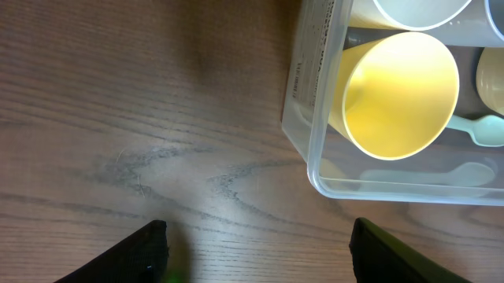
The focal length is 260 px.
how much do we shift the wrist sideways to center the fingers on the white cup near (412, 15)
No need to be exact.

9 centimeters to the right

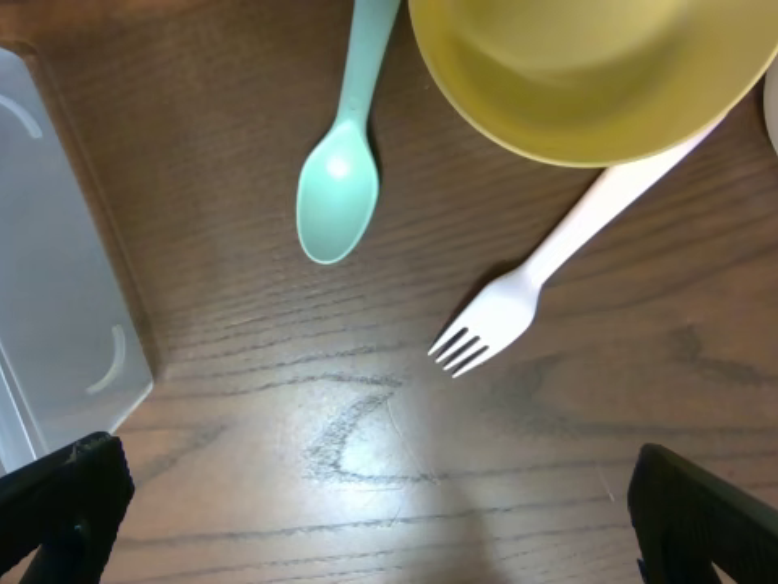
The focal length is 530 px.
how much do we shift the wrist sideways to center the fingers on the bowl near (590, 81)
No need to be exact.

8 centimeters to the right

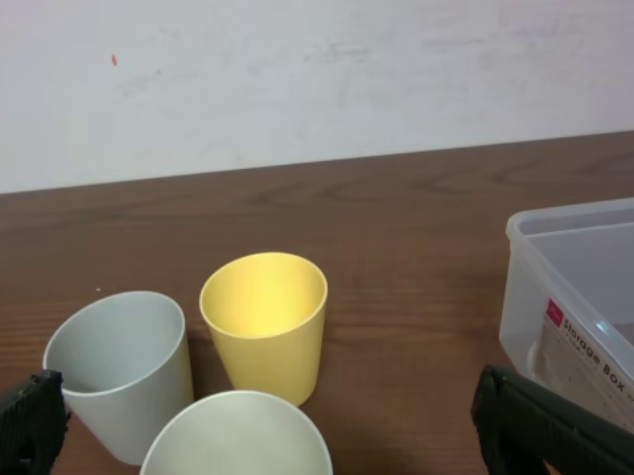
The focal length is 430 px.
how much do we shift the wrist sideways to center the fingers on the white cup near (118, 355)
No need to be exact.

9 centimeters to the left

